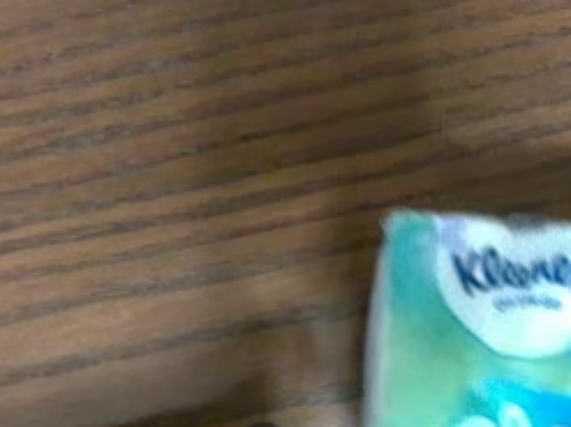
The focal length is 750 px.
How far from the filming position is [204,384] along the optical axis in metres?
0.163

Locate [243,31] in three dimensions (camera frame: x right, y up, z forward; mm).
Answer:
(-8, 38, 162)

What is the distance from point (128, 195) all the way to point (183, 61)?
0.030 m

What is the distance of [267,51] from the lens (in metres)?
0.161

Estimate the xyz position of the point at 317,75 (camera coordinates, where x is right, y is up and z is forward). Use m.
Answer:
(0.007, 0.029, 0.160)

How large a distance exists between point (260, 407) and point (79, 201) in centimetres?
5.6

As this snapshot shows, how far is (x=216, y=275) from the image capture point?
0.533 ft

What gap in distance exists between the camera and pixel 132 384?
16.4 cm

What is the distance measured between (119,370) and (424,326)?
0.070m

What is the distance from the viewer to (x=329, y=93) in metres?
0.160

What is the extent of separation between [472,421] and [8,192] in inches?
4.13

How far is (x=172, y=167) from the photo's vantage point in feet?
0.535

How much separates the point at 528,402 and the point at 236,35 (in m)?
0.095

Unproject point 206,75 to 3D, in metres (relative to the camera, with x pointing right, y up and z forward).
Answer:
(-0.015, 0.029, 0.162)

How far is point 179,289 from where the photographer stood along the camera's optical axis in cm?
16.3

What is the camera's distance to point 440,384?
12.1 cm

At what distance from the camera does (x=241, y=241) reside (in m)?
0.162
